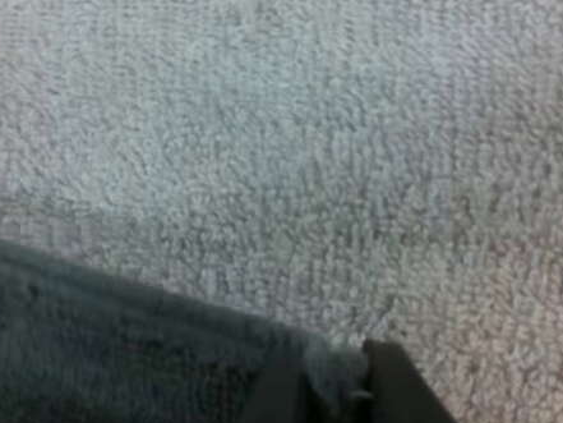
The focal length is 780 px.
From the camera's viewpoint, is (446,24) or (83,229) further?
(83,229)

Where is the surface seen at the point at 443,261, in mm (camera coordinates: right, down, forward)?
(30, 9, 145)

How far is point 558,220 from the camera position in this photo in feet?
0.452

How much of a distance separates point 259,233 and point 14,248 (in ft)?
0.186

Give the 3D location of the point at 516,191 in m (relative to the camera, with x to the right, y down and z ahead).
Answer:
(0.042, -0.004, 0.140)

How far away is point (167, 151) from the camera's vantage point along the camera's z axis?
162 millimetres

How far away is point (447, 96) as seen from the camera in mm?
143

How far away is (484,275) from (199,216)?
0.058 m

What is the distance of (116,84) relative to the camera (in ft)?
0.536

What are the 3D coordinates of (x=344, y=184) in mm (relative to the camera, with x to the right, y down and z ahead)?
(12, -5, 150)

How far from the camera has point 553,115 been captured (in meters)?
0.137

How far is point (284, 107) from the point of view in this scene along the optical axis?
0.153m

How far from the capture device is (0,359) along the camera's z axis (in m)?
0.166

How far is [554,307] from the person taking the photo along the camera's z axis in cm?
13.9

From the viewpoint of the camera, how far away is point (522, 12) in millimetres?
137

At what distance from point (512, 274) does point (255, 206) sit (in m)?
0.051

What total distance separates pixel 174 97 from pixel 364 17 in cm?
4.2

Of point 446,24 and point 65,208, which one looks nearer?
point 446,24

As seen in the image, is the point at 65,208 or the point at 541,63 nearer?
the point at 541,63

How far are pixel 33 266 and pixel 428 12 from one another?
0.097 meters

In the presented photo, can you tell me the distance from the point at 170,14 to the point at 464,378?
0.092 m
